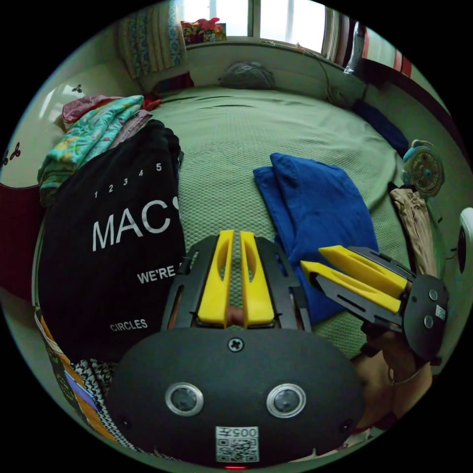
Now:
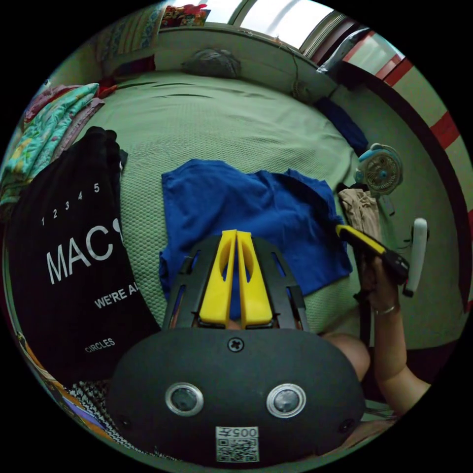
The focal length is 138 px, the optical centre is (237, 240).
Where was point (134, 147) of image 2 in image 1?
[189, 148]
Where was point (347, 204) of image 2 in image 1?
[399, 204]
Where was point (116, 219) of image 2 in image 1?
[176, 198]
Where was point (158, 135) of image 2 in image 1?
[212, 138]
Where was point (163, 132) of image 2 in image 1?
[216, 136]
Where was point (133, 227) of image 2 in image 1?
[190, 214]
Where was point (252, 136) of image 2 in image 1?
[299, 138]
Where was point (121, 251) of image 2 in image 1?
[178, 228]
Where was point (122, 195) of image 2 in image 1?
[179, 186]
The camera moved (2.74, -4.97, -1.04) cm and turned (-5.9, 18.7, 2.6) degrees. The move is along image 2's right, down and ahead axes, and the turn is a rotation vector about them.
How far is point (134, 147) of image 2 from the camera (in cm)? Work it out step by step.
Same point in image 1: (189, 148)
Lens distortion: too large to triangulate
Estimated depth ≈ 29.0 cm
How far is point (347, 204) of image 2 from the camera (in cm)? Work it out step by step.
Same point in image 1: (399, 204)
Lens distortion: too large to triangulate
Estimated depth ≈ 45.3 cm
